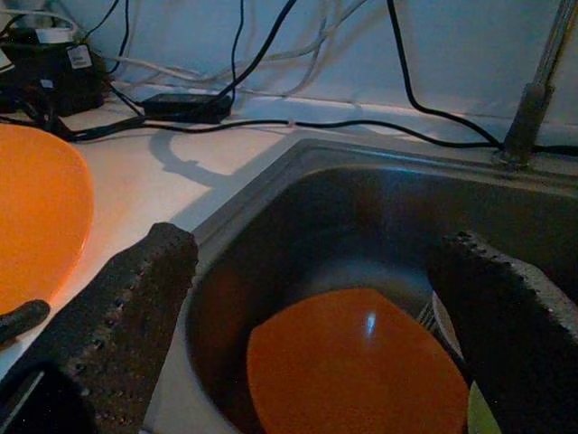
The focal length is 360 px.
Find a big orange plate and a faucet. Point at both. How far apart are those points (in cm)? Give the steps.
Big orange plate: at (340, 363), depth ≈ 36.2 cm
Faucet: at (520, 139), depth ≈ 39.9 cm
Offset in the image plane ≈ 31.2 cm
Depth offset = 39.9 - 36.2 = 3.7 cm
Straight-line distance = sqrt(offset in the image plane^2 + depth offset^2) = sqrt(31.2^2 + 3.7^2) = 31.4 cm
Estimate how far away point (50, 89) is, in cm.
59.1
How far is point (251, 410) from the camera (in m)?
0.315
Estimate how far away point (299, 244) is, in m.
0.438
